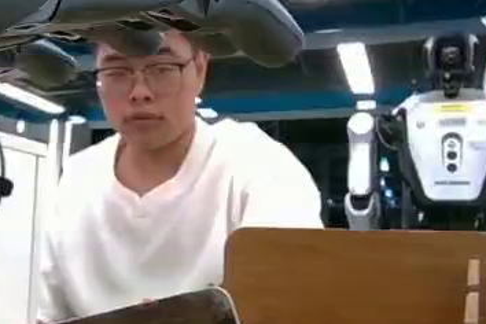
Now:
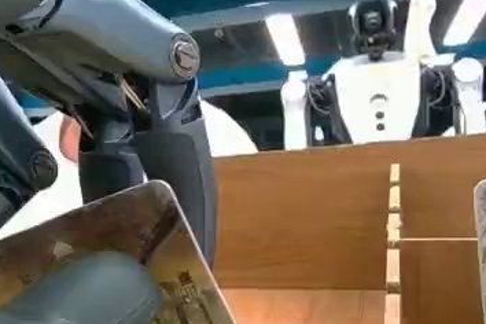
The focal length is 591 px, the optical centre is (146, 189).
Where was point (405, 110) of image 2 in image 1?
[481, 152]
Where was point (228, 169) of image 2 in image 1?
[281, 242]
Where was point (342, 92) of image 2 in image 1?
[412, 129]
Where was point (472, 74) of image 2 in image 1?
out of view
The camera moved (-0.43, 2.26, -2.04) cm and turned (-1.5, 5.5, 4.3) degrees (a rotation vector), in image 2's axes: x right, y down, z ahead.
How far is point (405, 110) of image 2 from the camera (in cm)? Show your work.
In image 1: (481, 152)
Lens distortion: small
With the camera's turn undone = (481, 152) rotated by (1.5, -5.5, -4.3) degrees = (406, 117)
Parallax in y = 117 - 110 = 7 px, too small to triangulate
Estimated depth ~ 182.5 cm
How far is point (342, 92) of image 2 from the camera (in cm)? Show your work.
In image 1: (412, 129)
Lens distortion: small
With the camera's turn undone = (412, 129) rotated by (1.5, -5.5, -4.3) degrees = (342, 99)
Parallax in y = 99 - 92 = 7 px, too small to triangulate
Estimated depth ~ 189.3 cm
